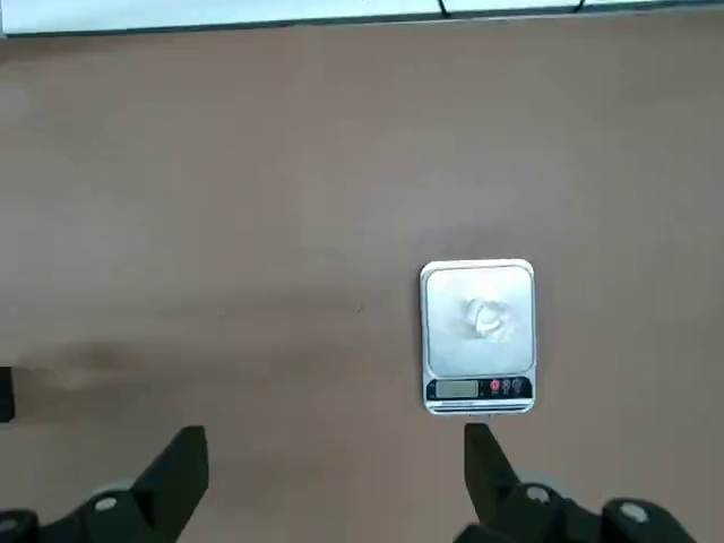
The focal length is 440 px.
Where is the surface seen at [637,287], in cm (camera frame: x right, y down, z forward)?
(36.7, 1.9, 58.3)

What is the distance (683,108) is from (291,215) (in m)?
0.539

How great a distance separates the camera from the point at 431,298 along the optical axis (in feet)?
1.832

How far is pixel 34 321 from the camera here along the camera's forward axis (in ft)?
2.005

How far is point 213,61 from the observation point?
59.1 centimetres

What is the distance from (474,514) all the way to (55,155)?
30.01 inches

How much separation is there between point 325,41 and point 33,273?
1.695 ft

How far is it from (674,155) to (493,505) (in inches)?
25.20

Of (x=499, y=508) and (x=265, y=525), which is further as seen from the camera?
(x=265, y=525)

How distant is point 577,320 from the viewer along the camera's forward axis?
58.7 centimetres

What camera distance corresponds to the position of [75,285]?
23.92 inches

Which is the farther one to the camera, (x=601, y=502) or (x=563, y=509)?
(x=601, y=502)

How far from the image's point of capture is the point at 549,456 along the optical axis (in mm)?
595

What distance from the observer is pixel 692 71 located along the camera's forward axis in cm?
57.1

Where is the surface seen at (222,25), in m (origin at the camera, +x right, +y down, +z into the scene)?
(-0.191, -0.336, 0.588)

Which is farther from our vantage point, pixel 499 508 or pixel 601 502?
pixel 601 502

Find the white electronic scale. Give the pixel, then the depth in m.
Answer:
(480, 360), 0.562 m

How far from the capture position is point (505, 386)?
0.570 meters

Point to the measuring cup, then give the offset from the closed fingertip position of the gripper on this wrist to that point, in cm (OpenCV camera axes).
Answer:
(491, 319), offset (17.1, 0.4, 40.0)
